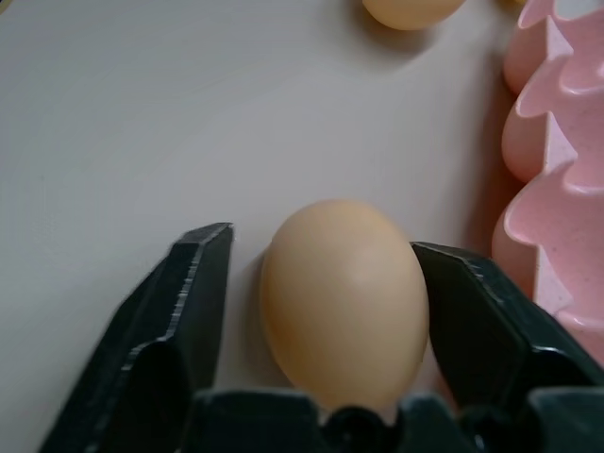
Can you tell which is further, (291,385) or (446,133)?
(446,133)

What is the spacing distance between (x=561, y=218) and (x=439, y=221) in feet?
0.123

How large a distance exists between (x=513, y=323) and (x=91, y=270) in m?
0.087

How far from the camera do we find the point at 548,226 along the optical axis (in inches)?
4.58

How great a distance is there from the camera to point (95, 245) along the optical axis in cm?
8.7

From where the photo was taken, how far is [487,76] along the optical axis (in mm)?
155

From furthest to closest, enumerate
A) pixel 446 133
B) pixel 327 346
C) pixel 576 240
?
pixel 446 133 > pixel 576 240 > pixel 327 346

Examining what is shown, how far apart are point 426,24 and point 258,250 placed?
10.3cm

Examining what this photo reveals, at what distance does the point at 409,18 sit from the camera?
129 mm

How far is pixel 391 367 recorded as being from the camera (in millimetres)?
74

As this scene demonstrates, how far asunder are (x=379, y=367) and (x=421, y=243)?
0.126ft

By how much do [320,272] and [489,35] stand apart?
0.494 ft

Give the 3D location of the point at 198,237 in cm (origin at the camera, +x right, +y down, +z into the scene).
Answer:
(-2.2, 0.3, 8.4)

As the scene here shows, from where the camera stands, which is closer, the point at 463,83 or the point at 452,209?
the point at 452,209

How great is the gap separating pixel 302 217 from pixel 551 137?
77 millimetres

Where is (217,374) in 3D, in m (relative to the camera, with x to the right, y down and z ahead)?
(-0.019, 0.035, 0.087)

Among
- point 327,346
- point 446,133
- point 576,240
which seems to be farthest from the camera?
point 446,133

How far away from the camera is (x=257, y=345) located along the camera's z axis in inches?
3.64

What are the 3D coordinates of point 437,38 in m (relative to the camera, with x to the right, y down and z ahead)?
(0.057, -0.077, 0.152)

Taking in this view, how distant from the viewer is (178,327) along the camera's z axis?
5.9 cm

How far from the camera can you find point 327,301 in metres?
0.075

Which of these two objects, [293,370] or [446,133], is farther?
[446,133]

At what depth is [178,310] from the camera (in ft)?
0.200
